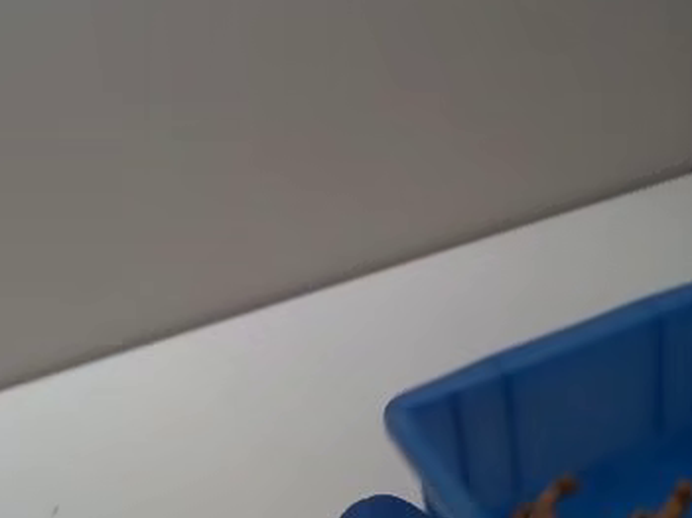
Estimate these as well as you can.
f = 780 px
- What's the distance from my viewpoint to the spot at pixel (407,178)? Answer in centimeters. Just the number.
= 53.4
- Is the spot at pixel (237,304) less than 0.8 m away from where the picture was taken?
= yes
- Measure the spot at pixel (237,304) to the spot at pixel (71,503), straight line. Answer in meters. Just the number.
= 0.185
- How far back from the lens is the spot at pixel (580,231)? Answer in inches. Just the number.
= 21.2
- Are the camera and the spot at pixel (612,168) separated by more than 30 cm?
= yes
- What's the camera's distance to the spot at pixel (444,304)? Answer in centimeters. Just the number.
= 48.2
